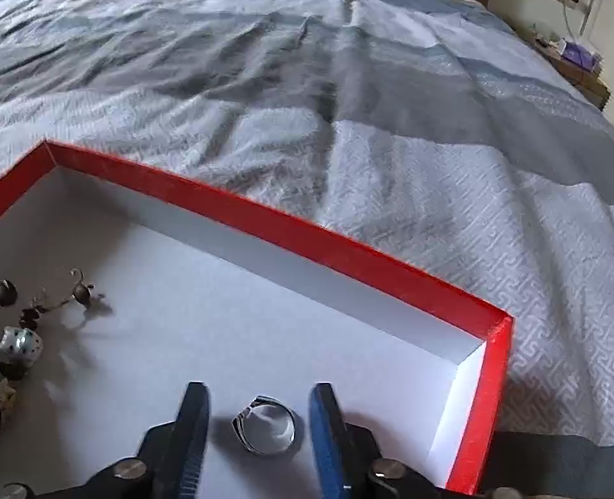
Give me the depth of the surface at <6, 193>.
Somewhere near 5.3 inches.

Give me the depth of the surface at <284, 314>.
Somewhere near 5.6 inches.

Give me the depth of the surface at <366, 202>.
Somewhere near 7.5 inches.

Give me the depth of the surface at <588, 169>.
Somewhere near 10.3 inches.

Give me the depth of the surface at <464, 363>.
Somewhere near 5.1 inches.

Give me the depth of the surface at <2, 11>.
Somewhere near 20.4 inches.

